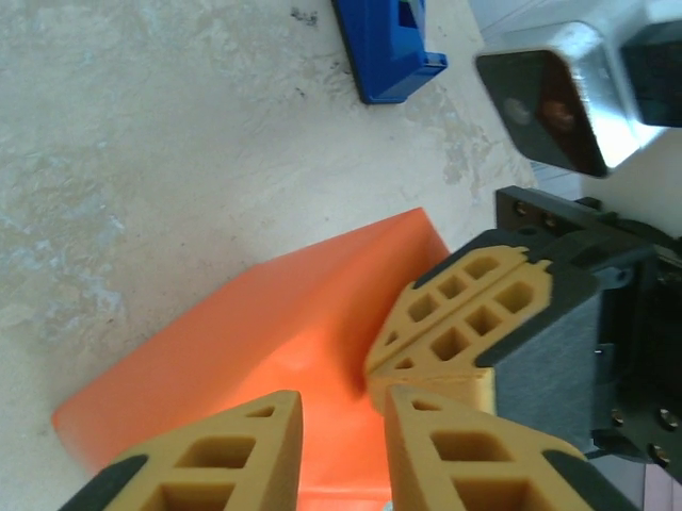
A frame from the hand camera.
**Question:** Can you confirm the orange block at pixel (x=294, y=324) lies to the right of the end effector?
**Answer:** No.

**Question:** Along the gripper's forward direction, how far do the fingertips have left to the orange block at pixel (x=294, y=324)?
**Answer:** I'd say 42 mm.

